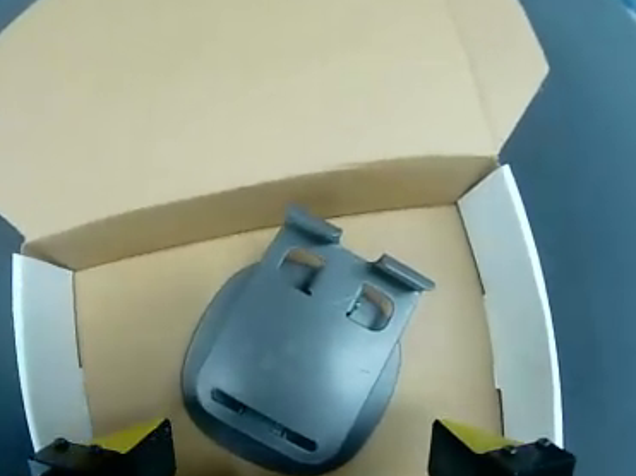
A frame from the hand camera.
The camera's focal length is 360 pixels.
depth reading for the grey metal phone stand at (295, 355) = 128 mm
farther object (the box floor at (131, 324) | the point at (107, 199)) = The box floor at (131, 324)
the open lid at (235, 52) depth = 122 mm
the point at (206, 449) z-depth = 131 mm
